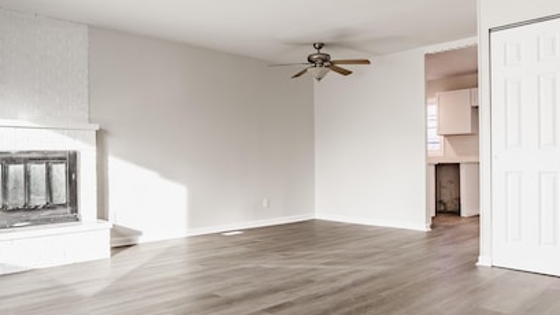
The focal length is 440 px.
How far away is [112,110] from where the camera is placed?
5283 mm

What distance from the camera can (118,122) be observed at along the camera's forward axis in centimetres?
532

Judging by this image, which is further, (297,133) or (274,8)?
(297,133)

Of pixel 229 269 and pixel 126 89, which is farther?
pixel 126 89

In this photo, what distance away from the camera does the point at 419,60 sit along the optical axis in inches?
264

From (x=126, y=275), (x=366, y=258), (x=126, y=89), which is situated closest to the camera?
(x=126, y=275)

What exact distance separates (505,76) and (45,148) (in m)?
4.58

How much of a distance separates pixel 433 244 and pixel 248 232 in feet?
8.16

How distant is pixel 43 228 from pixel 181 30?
9.29 feet

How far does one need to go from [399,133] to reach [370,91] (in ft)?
2.81

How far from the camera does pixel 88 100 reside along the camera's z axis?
506cm

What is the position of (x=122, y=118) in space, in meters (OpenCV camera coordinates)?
(-1.94, -0.48, 5.37)

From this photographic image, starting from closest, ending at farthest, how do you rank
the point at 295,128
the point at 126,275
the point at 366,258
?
1. the point at 126,275
2. the point at 366,258
3. the point at 295,128

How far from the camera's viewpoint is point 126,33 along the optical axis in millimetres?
5484

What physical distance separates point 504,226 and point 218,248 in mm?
2956

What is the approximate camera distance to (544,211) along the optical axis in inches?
158

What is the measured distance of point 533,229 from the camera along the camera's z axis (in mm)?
4069

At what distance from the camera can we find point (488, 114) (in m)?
4.36

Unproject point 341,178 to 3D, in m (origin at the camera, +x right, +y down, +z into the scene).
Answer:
(1.03, 0.37, 7.59)

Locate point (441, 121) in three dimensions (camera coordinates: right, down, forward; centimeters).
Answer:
(316, -69, 908)

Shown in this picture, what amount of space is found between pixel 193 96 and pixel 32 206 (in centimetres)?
262

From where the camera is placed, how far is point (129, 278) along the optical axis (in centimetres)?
370

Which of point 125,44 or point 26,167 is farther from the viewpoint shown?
point 125,44
